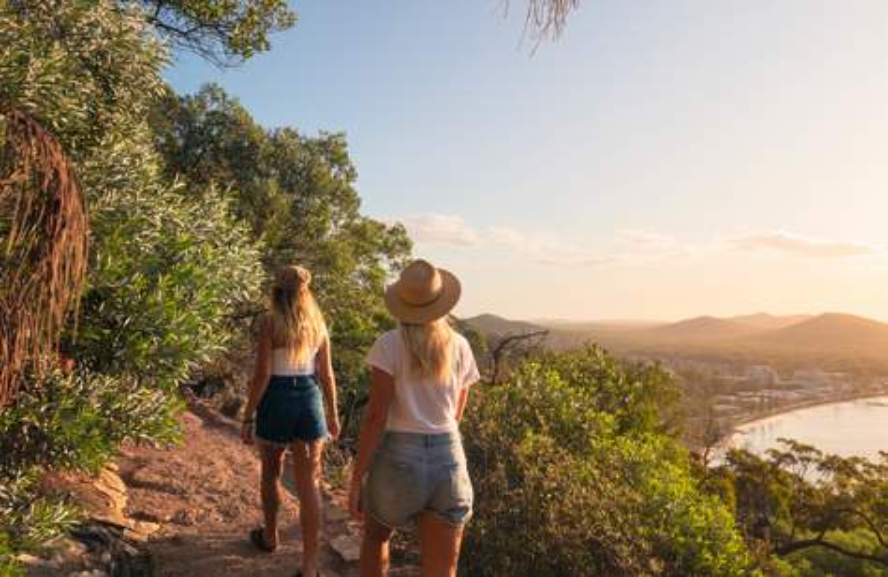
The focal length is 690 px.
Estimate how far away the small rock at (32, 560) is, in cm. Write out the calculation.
Edge pixels: (17, 557), (51, 566)
Physical size ≈ 23.7 cm
Size in pixels = √((51 - 17)² + (566 - 557)²) = 35 px
Depth = focal length · physical size / size in pixels = 690 · 23.7 / 35 = 467.2 cm
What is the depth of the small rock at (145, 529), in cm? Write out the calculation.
Edge pixels: (125, 529), (156, 533)
Physical size ≈ 29.8 cm
Size in pixels = √((156 - 125)² + (533 - 529)²) = 31 px
Depth = focal length · physical size / size in pixels = 690 · 29.8 / 31 = 663.3 cm
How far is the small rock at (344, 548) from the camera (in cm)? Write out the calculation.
Edge pixels: (328, 544), (360, 544)
Physical size ≈ 31.1 cm
Size in pixels = 360 - 328 = 32 px
Depth = focal length · physical size / size in pixels = 690 · 31.1 / 32 = 670.6 cm
